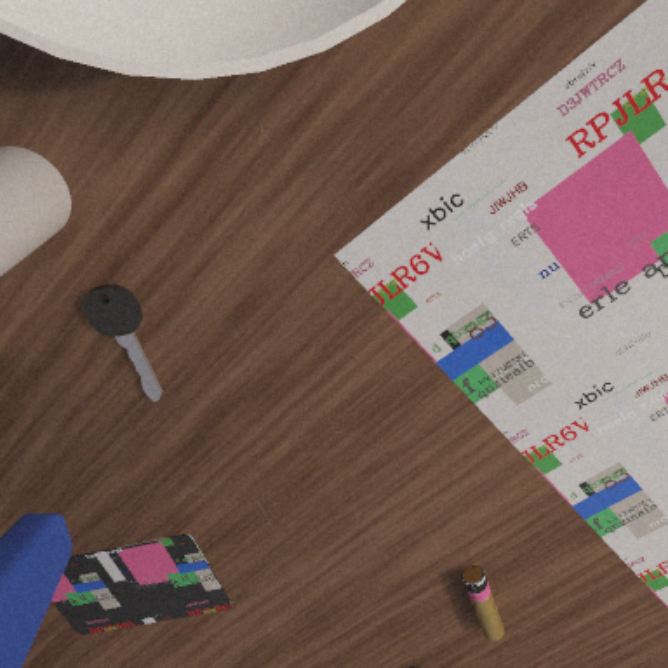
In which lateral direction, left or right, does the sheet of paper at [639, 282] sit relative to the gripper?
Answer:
Confirmed: right.
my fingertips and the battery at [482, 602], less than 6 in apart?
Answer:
no
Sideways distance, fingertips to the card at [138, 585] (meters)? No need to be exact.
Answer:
Approximately 0.11 m to the left.
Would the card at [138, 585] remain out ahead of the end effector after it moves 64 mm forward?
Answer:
yes
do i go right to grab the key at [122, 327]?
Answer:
no
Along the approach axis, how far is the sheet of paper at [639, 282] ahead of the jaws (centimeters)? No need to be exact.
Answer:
Something like 12 cm.
